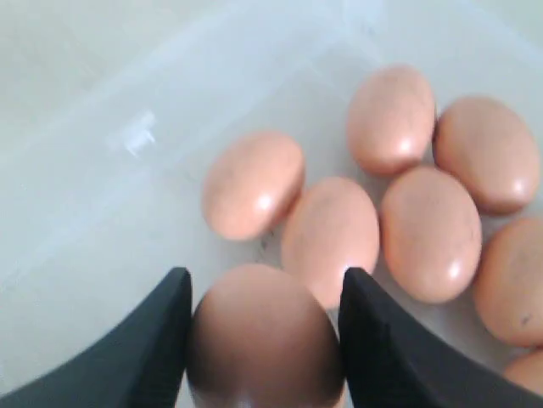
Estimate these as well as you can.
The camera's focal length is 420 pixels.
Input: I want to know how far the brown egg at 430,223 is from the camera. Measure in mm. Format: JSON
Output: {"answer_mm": 181}
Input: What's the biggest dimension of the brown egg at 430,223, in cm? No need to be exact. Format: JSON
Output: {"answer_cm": 6}
